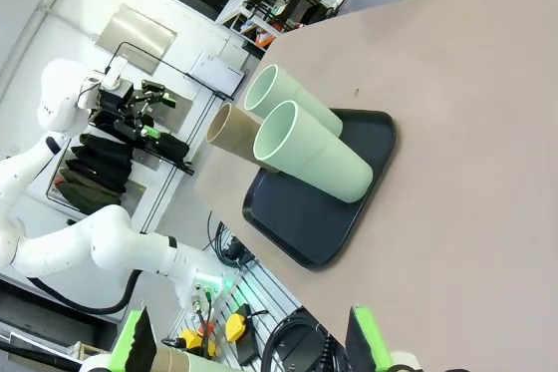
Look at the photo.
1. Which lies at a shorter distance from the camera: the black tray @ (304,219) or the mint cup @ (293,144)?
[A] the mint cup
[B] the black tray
[A] the mint cup
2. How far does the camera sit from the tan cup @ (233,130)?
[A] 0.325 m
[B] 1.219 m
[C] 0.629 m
[C] 0.629 m
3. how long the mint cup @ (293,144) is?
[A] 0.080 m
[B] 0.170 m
[B] 0.170 m
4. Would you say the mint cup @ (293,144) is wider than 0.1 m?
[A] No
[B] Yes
[A] No
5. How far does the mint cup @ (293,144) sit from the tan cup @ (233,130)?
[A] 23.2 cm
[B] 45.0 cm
[A] 23.2 cm
